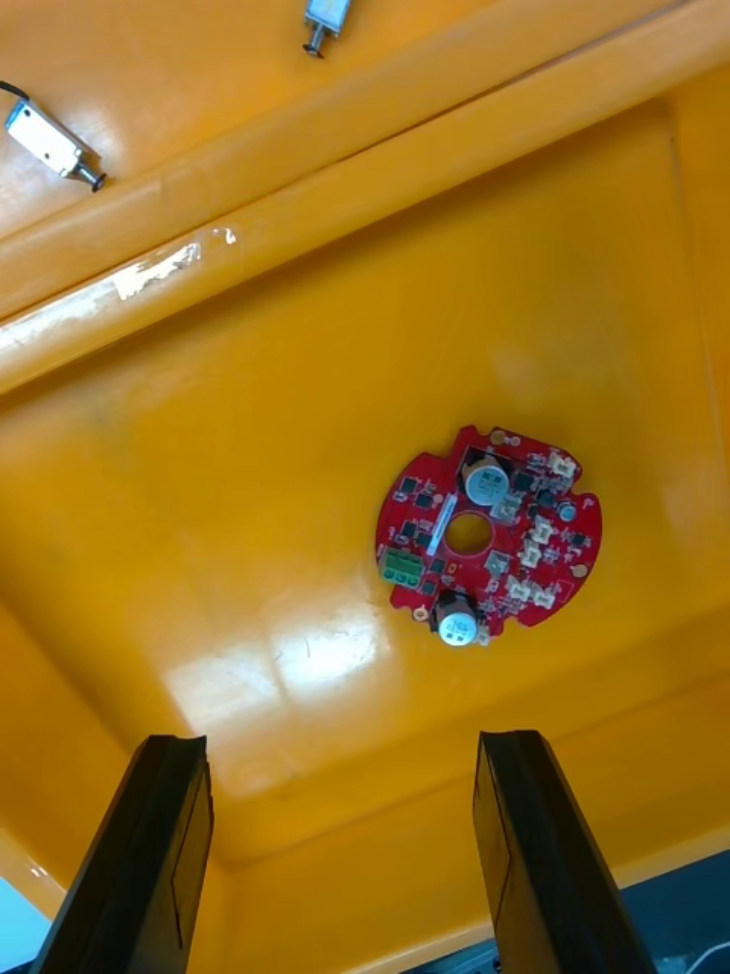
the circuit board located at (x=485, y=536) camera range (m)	0.247
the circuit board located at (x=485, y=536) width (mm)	90
